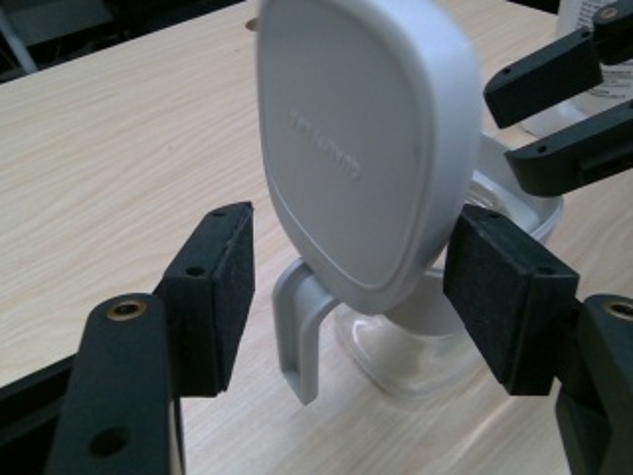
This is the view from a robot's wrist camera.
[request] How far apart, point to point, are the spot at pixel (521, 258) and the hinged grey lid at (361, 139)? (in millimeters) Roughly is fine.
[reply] Roughly 42 mm.
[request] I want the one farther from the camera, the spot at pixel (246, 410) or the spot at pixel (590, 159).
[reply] The spot at pixel (246, 410) is the more distant one.
